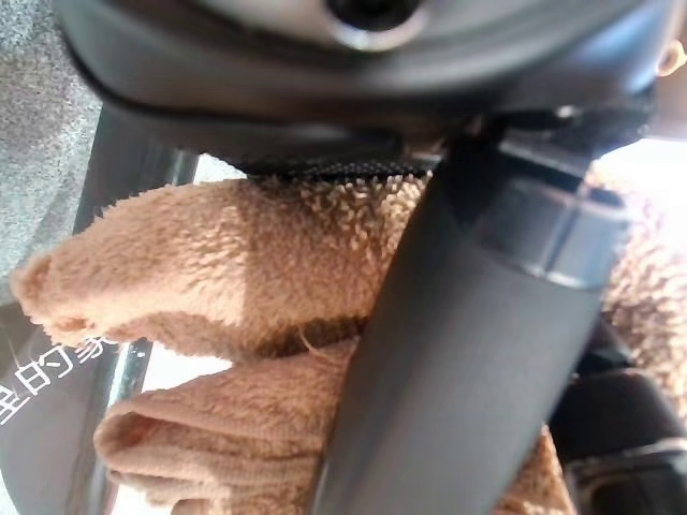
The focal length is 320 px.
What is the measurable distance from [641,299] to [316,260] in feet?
0.240

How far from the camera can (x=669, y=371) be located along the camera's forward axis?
7.2 centimetres

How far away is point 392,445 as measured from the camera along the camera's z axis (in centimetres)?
6.8

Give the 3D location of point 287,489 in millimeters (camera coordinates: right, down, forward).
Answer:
(-17, 54, 80)

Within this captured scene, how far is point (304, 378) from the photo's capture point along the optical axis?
0.258 feet

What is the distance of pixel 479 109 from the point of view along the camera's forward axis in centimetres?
5.3

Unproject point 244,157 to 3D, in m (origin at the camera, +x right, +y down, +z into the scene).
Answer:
(-0.024, -0.024, 0.069)

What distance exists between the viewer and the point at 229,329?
0.079 metres

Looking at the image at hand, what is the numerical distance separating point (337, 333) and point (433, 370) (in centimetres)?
2.6

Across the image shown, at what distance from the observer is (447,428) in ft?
0.212

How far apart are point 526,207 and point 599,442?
53 millimetres

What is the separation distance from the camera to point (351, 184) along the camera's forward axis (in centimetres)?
7.7

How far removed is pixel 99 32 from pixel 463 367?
0.076 m

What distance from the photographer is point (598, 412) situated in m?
0.070

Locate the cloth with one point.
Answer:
[235,290]

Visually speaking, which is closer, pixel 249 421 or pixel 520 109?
pixel 520 109
